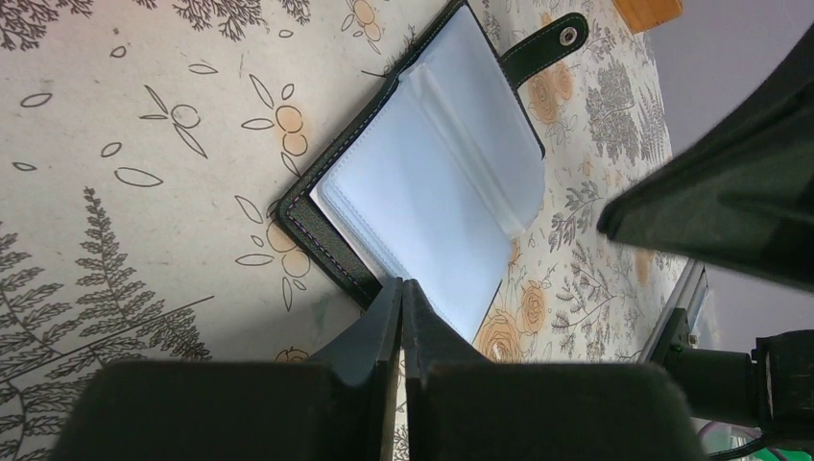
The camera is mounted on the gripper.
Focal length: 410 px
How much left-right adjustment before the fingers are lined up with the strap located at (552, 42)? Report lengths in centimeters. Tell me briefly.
Probably 7.7 centimetres to the right.
